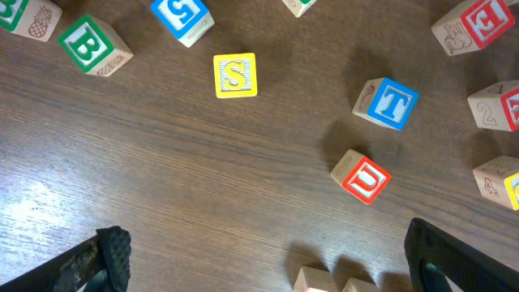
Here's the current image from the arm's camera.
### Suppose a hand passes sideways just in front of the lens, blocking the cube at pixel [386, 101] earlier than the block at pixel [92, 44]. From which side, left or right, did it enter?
Right.

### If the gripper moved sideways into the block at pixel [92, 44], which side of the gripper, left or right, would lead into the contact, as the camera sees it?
Left.

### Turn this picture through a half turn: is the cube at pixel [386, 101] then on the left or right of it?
Left.

